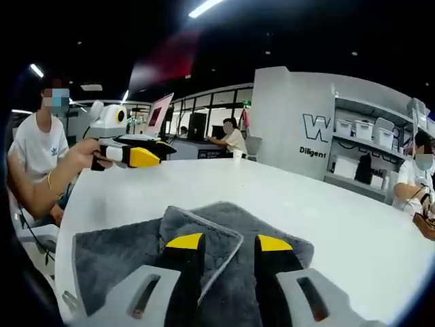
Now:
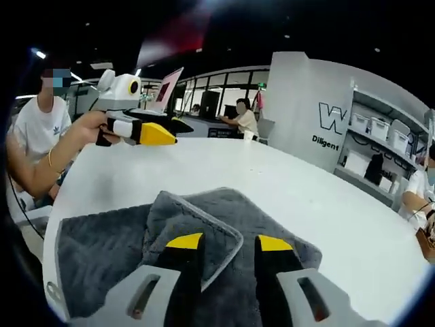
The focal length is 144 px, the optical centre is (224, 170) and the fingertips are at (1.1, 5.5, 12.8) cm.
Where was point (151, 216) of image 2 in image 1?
[163, 227]
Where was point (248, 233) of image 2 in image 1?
[245, 235]
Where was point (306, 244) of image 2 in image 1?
[298, 240]
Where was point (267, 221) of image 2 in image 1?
[261, 225]
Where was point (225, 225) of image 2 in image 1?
[226, 229]
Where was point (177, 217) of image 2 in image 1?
[185, 226]
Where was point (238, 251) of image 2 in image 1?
[238, 251]
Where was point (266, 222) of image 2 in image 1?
[261, 226]
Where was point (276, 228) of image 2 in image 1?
[270, 230]
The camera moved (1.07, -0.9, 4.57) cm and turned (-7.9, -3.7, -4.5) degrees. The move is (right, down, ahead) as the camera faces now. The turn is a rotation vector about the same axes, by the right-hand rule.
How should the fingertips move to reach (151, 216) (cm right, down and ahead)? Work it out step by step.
In image 1: (163, 227)
Lens distortion: significant, but it mostly cancels in the depth
Without the rotation = (163, 227) rotated by (7.9, 3.7, 4.5) degrees = (173, 200)
Shift in x = 173 - 151 = 22 px
Pixels from centre = 173 - 224 = -51 px
Depth = (focal length * move right - pixels from centre * move ahead) / shift = (144 * 1.07 - (-51) * 4.57) / 22 = (154.08 - (-233.07)) / 22 = 387.15 / 22 = 17.6 cm
Right of the camera ~ -10.3 cm
Down from the camera ~ 6.5 cm
Offset = (right, down, depth) - fingertips = (-10.3, 6.5, 17.6) - (1.1, 5.5, 12.8) = (-11.4, 1.0, 4.8) cm
If I closed now, would that point be between the fingertips? no
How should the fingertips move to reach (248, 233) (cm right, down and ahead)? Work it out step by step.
In image 1: (245, 235)
Lens distortion: too large to triangulate
Estimated depth ~ 20.4 cm
Right of the camera ~ 3.6 cm
Down from the camera ~ 9.6 cm
Offset = (right, down, depth) - fingertips = (3.6, 9.6, 20.4) - (1.1, 5.5, 12.8) = (2.5, 4.1, 7.6) cm
If I closed now, would that point be between the fingertips? no
